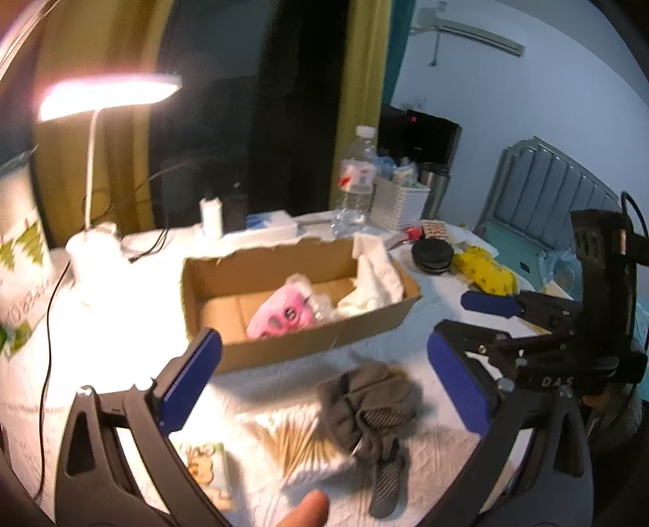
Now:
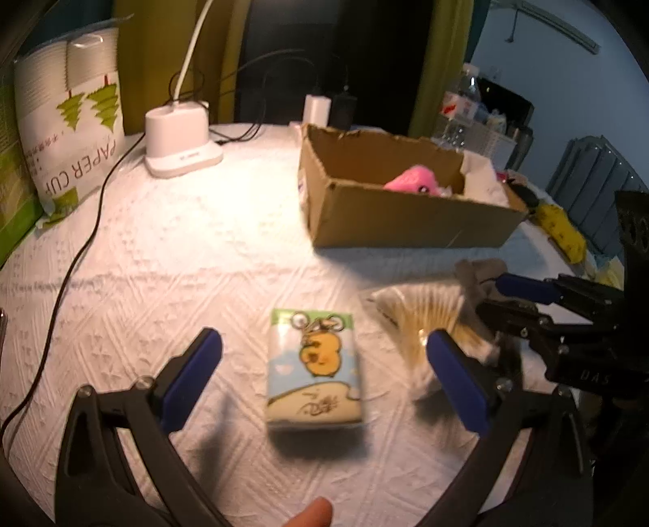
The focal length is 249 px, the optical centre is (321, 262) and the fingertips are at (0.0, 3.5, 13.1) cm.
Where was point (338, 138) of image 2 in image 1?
[216, 264]
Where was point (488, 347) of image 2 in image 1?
[342, 459]
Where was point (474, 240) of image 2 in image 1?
[362, 334]
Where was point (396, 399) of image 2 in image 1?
[272, 492]
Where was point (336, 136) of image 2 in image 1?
[213, 262]
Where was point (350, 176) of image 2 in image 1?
[236, 291]
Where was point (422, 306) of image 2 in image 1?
[280, 430]
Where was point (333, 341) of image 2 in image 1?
[207, 463]
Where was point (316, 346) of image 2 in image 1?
[196, 466]
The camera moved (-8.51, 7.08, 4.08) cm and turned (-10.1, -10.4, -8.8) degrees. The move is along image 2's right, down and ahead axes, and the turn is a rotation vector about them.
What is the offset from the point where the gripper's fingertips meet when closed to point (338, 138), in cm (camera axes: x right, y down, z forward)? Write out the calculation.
Same point in image 1: (216, 264)
Lens distortion: too large to triangulate
Depth ≈ 24.7 cm
Right of the camera ≈ 1.7 cm
Down from the camera ≈ -13.4 cm
From the fingertips = (right, down, depth) − fingertips = (1.7, -13.4, 24.7) − (0.0, 3.5, 13.1) = (1.7, -16.9, 11.6) cm
Between the fingers? no
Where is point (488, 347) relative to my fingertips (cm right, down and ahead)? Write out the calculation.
Same point in image 1: (342, 459)
Lens distortion: too large to triangulate
Depth ≈ 12.5 cm
Right of the camera ≈ 10.6 cm
Down from the camera ≈ 5.4 cm
From the fingertips = (right, down, depth) − fingertips = (10.6, 5.4, 12.5) − (0.0, 3.5, 13.1) = (10.6, 1.9, -0.6) cm
Between the fingers? no
